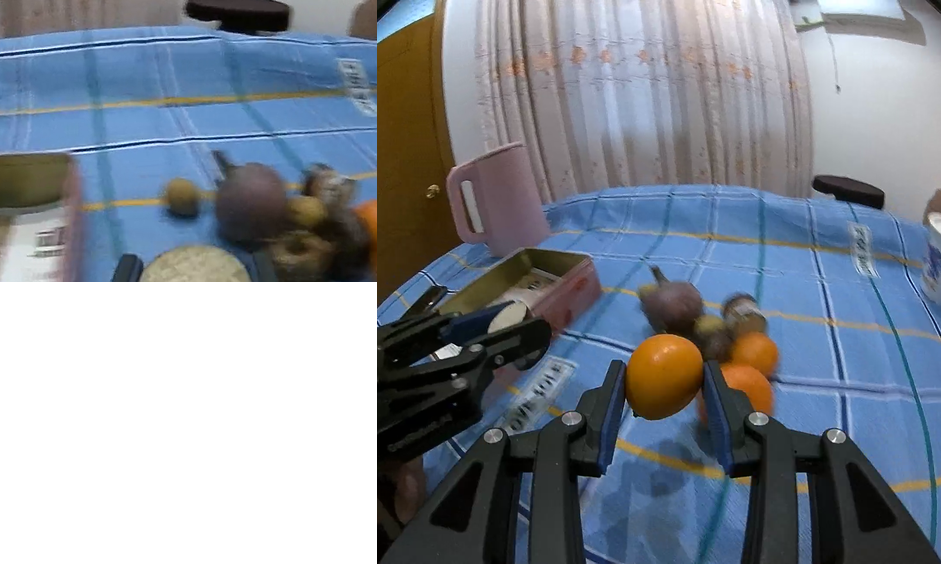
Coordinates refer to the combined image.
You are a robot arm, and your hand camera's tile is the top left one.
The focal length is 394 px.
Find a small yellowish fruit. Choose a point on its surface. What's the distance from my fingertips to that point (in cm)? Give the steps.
Where the fingertips would meet: pixel (193, 269), depth ≈ 13.1 cm
Small yellowish fruit: pixel (183, 195), depth ≈ 25.4 cm
Ahead = object depth - fingertip depth = 25.4 - 13.1 = 12.3 cm
Right of the fingertips ≈ -0.7 cm
Down from the fingertips ≈ -1.6 cm
Total distance = √(ahead² + right² + down²) = √(12.3² + (-0.7)² + (-1.6)²) = 12.4 cm
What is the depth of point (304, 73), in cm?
44.1
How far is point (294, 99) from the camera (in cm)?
43.1
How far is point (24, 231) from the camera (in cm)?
23.4
